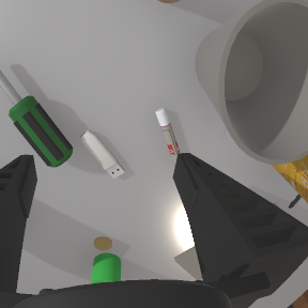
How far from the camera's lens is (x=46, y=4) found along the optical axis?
0.156 m

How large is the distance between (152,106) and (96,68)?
0.174ft

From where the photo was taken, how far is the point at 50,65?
0.177 metres

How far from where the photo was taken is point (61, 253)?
0.262 meters

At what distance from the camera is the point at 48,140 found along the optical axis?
17.7 cm

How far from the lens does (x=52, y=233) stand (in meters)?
0.247

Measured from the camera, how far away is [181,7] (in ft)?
0.563

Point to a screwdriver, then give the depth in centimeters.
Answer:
(33, 123), 16.9 centimeters

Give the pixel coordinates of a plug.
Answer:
(102,154)

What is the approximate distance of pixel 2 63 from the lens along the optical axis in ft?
0.555

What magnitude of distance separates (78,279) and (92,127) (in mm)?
203

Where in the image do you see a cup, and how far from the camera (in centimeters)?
(275, 78), 18.3 centimeters

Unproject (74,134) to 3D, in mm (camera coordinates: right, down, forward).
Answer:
(-66, -16, 203)

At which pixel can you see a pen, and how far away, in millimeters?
(168, 134), 205 millimeters

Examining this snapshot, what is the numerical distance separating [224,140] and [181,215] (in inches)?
3.39

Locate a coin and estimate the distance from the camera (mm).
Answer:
(103, 243), 257 mm

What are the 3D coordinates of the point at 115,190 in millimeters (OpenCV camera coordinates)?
(-36, 34, 232)

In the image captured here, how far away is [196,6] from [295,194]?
0.736 ft

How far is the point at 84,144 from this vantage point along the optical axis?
0.201 m
